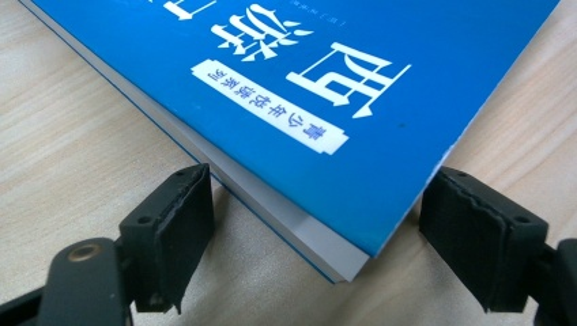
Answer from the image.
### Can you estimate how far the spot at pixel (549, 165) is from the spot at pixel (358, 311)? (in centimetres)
9.5 cm

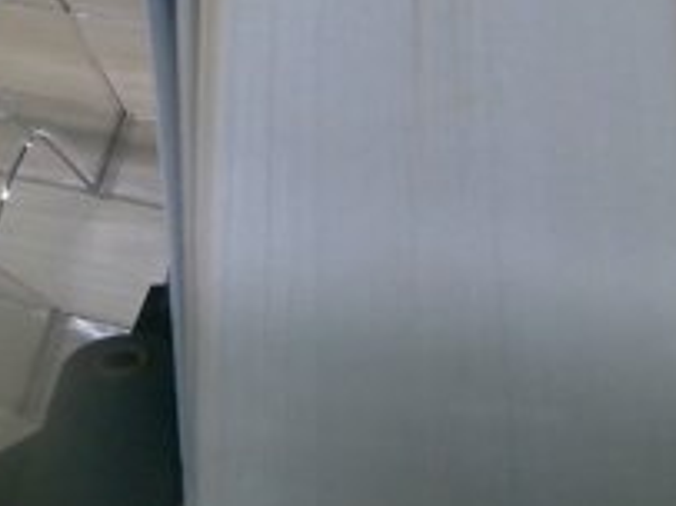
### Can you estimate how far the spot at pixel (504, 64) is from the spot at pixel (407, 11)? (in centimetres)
1.0 cm

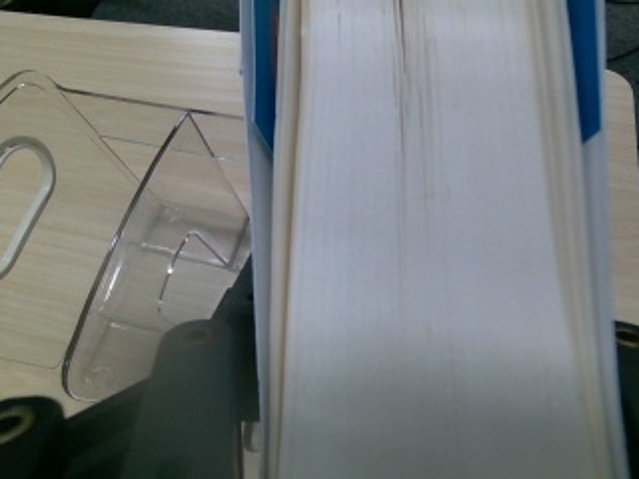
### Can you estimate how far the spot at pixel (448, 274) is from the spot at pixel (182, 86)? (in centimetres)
39.4 cm

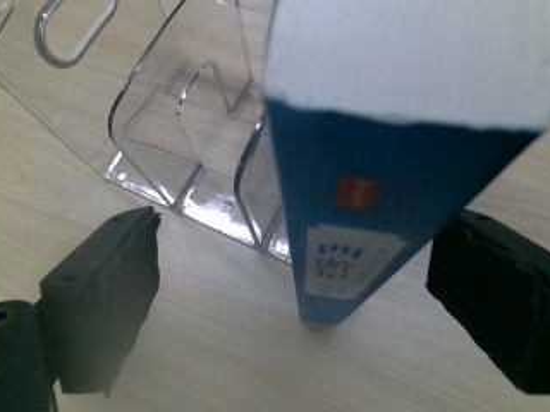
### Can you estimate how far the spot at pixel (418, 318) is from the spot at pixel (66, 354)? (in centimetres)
23.9 cm

